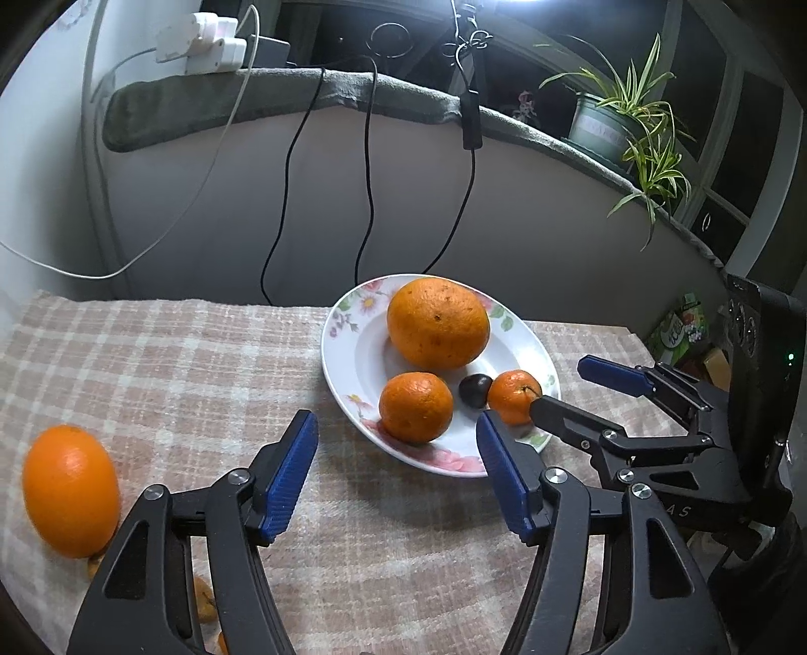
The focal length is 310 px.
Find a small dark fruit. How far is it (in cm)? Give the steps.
Pixel: (474, 387)
Opposite edges: (469, 407), (478, 373)
Span in the image = sqrt((478 - 469)^2 + (407 - 373)^2) = 35 px
Physical span: about 2.4 cm
Distance = focal length * physical span / span in the image = 310 * 2.4 / 35 = 21.3 cm
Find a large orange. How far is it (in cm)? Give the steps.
Pixel: (438, 324)
Opposite edges: (387, 326), (488, 319)
Span in the image = sqrt((488 - 387)^2 + (326 - 319)^2) = 101 px
Physical span: about 6.8 cm
Distance = focal length * physical span / span in the image = 310 * 6.8 / 101 = 20.9 cm
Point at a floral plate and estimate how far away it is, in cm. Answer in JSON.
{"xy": [359, 355], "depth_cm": 21.1}
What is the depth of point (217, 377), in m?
0.185
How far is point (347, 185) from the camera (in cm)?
31.2
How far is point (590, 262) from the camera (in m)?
0.441
